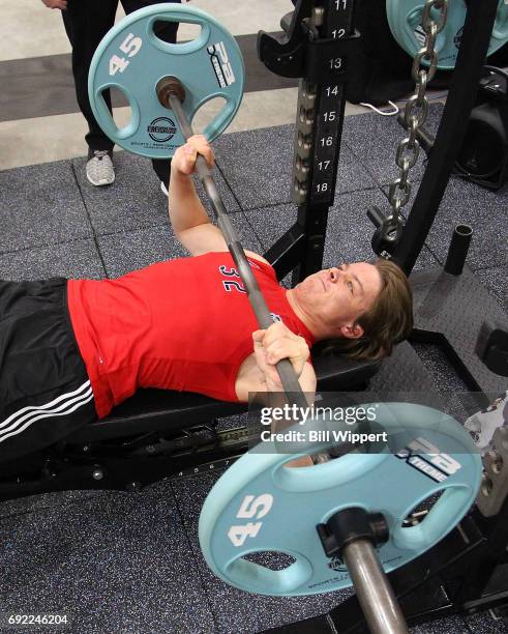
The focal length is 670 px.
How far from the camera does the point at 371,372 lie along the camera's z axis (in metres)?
1.82

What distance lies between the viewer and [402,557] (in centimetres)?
144

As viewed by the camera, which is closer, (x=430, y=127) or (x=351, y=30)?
(x=351, y=30)

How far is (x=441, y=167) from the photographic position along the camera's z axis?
82.3 inches

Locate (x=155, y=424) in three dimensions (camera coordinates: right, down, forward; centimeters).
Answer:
(-25, 27, 167)

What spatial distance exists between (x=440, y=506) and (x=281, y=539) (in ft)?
1.10

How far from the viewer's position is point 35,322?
1689 millimetres

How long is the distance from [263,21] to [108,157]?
2.06 m

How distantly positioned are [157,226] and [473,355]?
56.3 inches

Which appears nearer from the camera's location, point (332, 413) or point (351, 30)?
point (332, 413)

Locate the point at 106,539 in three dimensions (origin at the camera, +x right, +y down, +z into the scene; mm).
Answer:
(-426, 639, 1929)

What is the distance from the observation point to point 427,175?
2.13 metres

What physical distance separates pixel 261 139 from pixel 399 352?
65.8 inches

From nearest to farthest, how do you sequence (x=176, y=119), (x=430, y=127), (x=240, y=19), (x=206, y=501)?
(x=206, y=501)
(x=176, y=119)
(x=430, y=127)
(x=240, y=19)

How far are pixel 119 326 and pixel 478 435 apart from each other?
43.3 inches

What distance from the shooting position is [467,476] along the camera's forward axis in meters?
1.23

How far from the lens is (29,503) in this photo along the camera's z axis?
200 cm

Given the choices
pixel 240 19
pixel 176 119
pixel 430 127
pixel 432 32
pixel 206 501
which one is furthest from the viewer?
pixel 240 19

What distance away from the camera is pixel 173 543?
76.0 inches

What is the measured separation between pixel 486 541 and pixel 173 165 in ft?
4.12

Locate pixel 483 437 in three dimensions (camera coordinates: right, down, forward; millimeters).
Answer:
(674, 354, 1964)

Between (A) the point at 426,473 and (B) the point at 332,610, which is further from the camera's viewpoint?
(B) the point at 332,610

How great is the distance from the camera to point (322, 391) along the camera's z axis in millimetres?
1752
